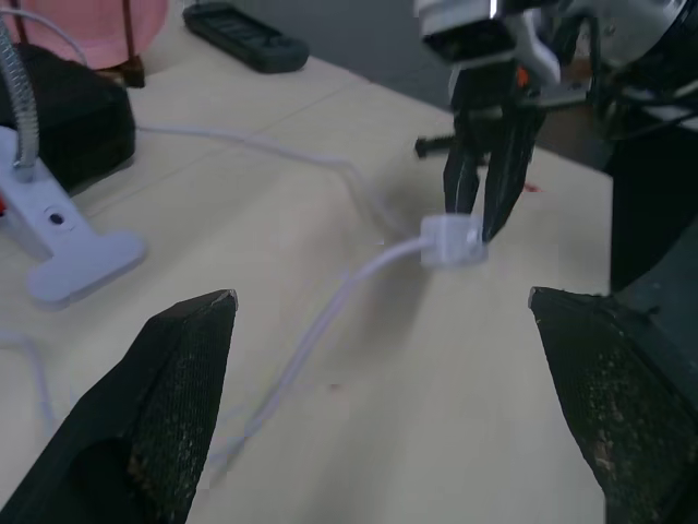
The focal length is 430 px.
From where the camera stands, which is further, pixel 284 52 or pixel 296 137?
pixel 284 52

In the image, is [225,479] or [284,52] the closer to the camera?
[225,479]

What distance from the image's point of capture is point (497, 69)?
0.777ft

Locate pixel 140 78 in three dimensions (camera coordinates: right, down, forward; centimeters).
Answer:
(-22.8, -20.3, 46.7)

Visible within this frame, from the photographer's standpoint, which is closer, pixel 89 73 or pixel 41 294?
pixel 41 294

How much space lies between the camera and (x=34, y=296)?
248 millimetres

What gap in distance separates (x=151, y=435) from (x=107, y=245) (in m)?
0.259

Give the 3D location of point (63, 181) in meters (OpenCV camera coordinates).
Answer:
(-0.212, -0.061, 0.317)

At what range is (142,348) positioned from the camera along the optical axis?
0.228 feet

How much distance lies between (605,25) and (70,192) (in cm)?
39.9

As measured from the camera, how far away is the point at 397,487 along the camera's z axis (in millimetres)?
221

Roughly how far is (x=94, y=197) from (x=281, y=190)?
150 millimetres

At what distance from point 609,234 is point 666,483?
0.468 m

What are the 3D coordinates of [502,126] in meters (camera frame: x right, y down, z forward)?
(0.085, -0.076, 0.237)

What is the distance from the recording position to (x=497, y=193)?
0.223m

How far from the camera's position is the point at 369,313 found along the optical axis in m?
0.302

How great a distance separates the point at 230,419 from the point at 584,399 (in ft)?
0.628

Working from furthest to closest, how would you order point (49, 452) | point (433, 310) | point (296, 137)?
1. point (296, 137)
2. point (433, 310)
3. point (49, 452)

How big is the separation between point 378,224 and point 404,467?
0.696ft

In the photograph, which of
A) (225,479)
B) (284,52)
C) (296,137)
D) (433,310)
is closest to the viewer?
(225,479)

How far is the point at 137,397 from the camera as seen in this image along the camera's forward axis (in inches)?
2.38

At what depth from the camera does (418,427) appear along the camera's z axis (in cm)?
24.8

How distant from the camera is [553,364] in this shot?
0.300 ft
